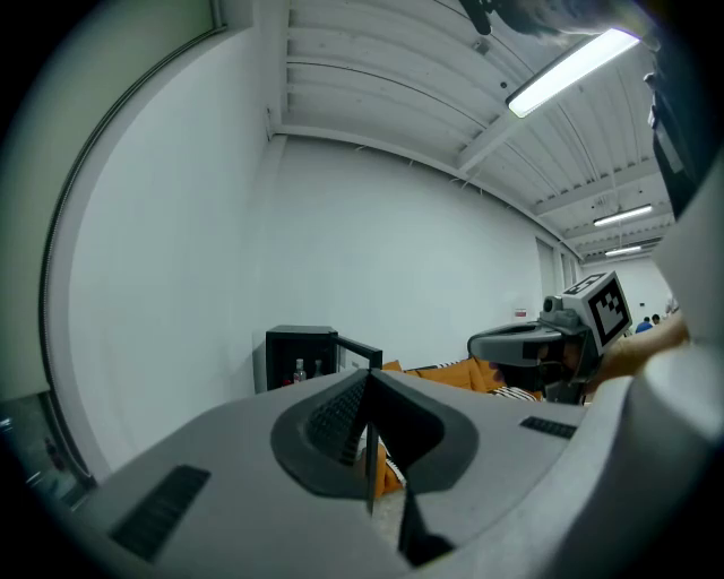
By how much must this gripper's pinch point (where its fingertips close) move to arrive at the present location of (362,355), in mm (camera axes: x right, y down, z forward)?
(-20, 212, 525)

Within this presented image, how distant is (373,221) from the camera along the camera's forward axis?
1422 millimetres

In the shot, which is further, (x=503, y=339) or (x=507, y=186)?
(x=507, y=186)

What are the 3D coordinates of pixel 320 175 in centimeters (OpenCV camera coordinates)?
(-39.9, -99.0, 133.2)

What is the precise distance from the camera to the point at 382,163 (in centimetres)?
153.1

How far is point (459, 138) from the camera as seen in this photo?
1335 mm

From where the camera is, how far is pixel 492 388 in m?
1.284

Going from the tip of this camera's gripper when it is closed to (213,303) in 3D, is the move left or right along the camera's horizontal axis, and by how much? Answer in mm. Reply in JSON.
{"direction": "left", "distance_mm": 871}

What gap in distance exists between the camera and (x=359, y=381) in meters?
0.094

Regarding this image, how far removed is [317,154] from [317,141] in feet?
0.615

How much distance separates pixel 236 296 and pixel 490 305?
8.056 ft

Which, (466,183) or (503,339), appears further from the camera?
(466,183)

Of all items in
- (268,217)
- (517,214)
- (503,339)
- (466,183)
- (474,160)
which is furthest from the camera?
(517,214)

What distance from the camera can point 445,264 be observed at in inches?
62.65

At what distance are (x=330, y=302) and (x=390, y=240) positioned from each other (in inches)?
28.91

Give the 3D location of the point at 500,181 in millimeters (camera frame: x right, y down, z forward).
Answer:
(1892, -1491, 1801)

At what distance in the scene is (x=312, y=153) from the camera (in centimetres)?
133.3

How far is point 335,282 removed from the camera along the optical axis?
4.198ft

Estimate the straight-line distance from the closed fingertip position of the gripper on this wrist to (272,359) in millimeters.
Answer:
908

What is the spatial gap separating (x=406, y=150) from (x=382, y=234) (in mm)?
947

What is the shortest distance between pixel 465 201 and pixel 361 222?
1.425 m

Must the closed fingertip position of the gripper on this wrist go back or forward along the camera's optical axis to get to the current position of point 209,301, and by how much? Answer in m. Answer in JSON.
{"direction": "forward", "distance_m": 0.633}

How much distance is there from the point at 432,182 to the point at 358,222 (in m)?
1.085

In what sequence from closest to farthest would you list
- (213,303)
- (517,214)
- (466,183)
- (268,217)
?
(213,303) → (268,217) → (466,183) → (517,214)

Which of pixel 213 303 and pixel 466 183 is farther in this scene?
pixel 466 183

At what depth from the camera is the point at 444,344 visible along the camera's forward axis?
1501mm

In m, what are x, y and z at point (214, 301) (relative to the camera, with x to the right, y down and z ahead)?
(-0.865, 0.080, 0.789)
